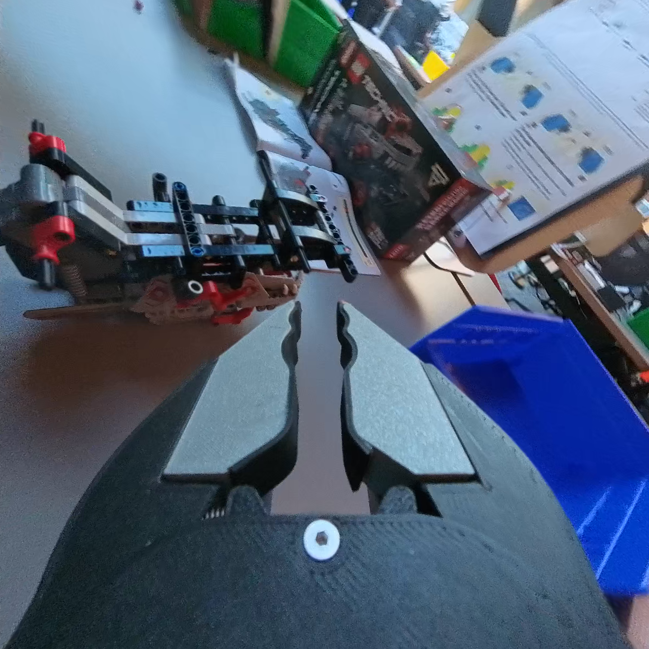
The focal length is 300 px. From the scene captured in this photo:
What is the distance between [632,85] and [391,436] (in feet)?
2.104

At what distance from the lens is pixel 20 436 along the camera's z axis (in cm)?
14.1

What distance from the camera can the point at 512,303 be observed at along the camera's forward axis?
8.913 ft

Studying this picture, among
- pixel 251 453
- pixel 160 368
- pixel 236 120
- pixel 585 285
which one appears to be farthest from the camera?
pixel 585 285

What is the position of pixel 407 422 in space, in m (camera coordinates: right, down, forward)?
(0.021, 0.025, 0.075)

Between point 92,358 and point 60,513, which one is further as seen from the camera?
point 92,358

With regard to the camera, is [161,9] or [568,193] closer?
[568,193]

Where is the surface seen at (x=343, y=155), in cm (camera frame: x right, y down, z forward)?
(2.9, -25.4, 46.3)

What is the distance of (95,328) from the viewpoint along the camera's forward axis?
185 millimetres

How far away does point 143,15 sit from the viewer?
41.3 centimetres

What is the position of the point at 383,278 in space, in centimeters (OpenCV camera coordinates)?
(8.1, -6.3, 41.6)

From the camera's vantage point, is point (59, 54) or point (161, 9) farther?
point (161, 9)

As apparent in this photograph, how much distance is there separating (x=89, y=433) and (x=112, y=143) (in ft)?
0.831

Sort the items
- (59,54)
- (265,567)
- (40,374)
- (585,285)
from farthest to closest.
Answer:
(585,285), (59,54), (40,374), (265,567)

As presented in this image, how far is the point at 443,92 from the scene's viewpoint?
19.96 inches

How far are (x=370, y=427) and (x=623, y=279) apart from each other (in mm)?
2285

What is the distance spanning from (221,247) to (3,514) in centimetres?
15.5

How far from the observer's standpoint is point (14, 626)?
11.2 centimetres

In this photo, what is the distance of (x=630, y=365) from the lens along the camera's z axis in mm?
1558

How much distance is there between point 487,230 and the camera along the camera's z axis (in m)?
0.452

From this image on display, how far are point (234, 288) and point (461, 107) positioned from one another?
0.524 m

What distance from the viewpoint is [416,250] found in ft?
1.484

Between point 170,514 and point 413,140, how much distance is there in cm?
43.6
